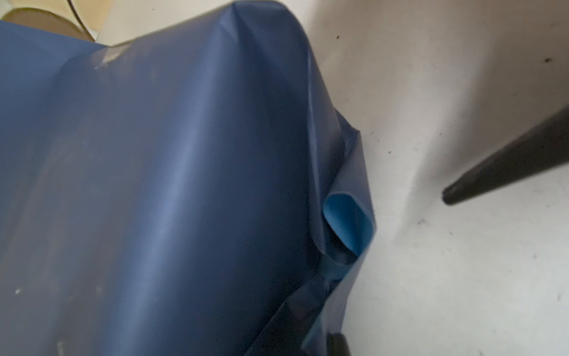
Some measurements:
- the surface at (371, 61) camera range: 0.148m.
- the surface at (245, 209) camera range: 0.092m.
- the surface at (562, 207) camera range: 0.081m.
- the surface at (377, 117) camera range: 0.136m.
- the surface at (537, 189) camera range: 0.087m.
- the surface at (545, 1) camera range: 0.103m.
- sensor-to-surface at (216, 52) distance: 0.083m.
